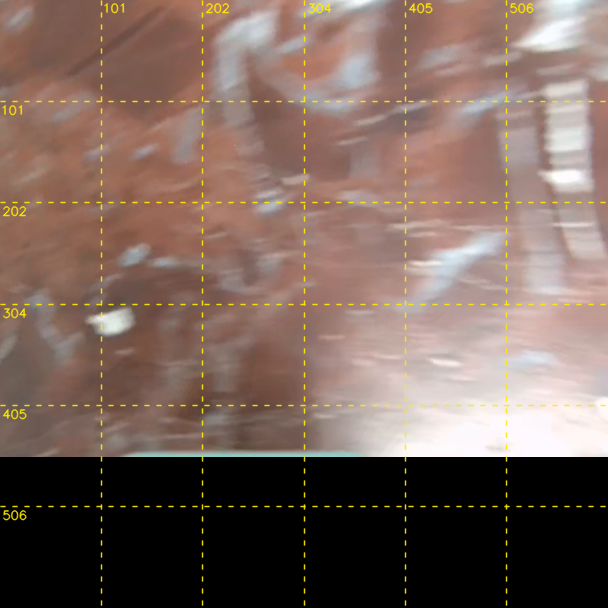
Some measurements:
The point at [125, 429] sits 11.8 centimetres from the camera.
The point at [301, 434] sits 12.2 centimetres from the camera.
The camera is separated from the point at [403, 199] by 12.0 centimetres.
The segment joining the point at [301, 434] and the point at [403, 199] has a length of 4.8 centimetres.
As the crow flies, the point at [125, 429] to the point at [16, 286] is 3.4 centimetres.
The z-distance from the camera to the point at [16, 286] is 11.3 centimetres.
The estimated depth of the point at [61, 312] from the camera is 11.4 centimetres.
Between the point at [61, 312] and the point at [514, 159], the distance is 9.1 centimetres.
